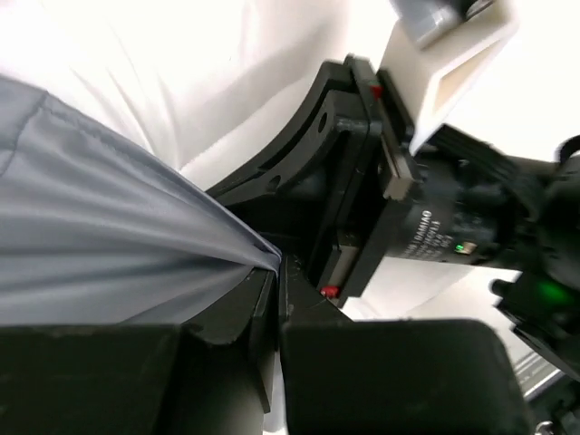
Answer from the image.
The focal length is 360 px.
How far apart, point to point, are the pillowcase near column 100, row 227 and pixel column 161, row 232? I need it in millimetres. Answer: It's about 38 millimetres.
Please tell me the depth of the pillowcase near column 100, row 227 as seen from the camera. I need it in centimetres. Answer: Roughly 18.8 centimetres from the viewpoint.
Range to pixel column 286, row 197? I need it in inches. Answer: Around 6.0 inches.
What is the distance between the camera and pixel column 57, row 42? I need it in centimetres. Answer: The camera is 22.9 centimetres from pixel column 57, row 42.
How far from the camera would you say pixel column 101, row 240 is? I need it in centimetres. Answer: Approximately 19.3 centimetres.
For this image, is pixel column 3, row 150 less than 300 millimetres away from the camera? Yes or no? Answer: Yes.
